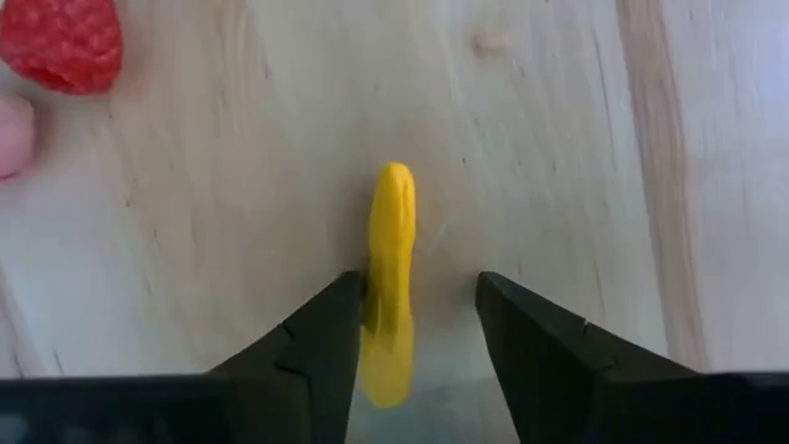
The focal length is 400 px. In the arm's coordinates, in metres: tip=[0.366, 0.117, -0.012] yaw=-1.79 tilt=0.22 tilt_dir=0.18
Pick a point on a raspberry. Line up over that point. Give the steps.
Raspberry: at (62, 38)
Going straight down, the gripper lands at: (429, 288)
Error right in the image ≈ -0.077 m
Error up in the image ≈ 0.059 m
Image right, in the arm's axes = (cos(yaw), sin(yaw)) = (cos(-1.79), sin(-1.79)) = (-0.217, -0.976)
Image up, in the arm's axes = (-sin(yaw), cos(yaw)) = (0.976, -0.217)
Move = error right × image right + error up × image up = -0.077 × (-0.217, -0.976) + 0.059 × (0.976, -0.217) = (0.074, 0.062) m
Target = tip + move = (0.366, 0.117) + (0.074, 0.062) = (0.440, 0.179) m
Distance to move = √(0.074² + 0.062²) = 0.097 m
Lined up already (within 0.02 m)? 0.097 ≥ 0.02, so no
